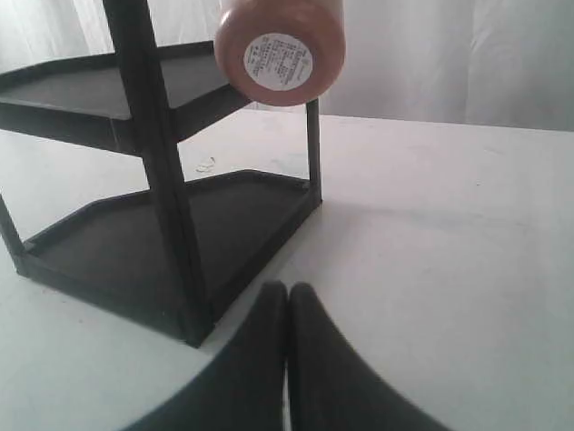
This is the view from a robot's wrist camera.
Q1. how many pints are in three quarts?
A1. there are six pints in three quarts.

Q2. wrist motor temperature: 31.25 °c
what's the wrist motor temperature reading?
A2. the wrist motor temperature reads 31.25 °c.

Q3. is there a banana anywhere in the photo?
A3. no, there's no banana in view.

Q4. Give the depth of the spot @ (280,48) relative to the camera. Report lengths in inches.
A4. 10.9 inches

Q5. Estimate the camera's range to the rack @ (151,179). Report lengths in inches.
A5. 11.0 inches

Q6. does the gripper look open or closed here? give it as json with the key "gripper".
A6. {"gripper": "closed"}

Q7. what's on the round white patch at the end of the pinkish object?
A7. small dark printed text

